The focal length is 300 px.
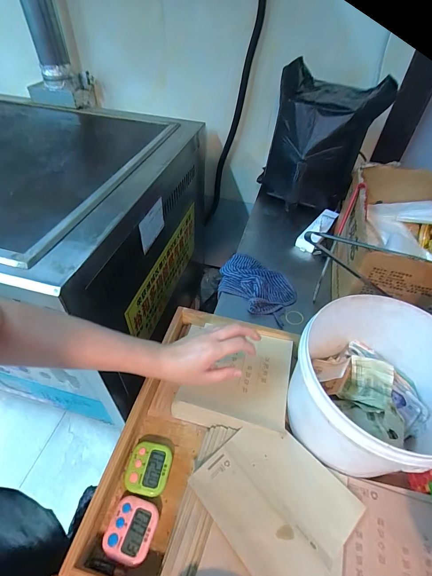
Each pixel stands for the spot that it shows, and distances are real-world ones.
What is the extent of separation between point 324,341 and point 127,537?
39.9 centimetres

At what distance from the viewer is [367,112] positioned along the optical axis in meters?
0.734

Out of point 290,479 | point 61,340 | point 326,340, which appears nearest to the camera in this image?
point 61,340

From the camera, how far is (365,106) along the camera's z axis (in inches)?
28.35

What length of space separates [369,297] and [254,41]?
765 millimetres

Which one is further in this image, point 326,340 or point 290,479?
point 326,340

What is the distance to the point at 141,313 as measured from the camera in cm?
90.8

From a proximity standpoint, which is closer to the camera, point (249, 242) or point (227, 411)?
point (227, 411)

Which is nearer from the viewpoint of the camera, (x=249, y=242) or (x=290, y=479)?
(x=290, y=479)

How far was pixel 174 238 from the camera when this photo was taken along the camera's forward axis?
3.482 ft

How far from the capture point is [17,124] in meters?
1.106

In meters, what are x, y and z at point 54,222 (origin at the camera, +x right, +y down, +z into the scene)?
(-0.352, -0.143, 0.645)

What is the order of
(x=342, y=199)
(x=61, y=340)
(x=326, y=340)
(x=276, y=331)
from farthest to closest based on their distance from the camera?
(x=342, y=199), (x=276, y=331), (x=326, y=340), (x=61, y=340)

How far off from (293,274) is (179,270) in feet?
1.673

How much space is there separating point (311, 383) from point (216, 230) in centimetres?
128.2

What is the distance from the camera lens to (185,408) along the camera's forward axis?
46.9 centimetres

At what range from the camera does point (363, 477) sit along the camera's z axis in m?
0.433

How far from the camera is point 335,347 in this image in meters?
0.531

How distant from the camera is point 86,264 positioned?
57.6 cm

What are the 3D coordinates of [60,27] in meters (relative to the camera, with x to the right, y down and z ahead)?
(-0.609, -1.019, 1.154)

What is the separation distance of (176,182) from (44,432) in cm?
117.6

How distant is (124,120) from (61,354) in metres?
1.054

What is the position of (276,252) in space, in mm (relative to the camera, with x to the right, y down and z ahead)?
(176, -104, 859)
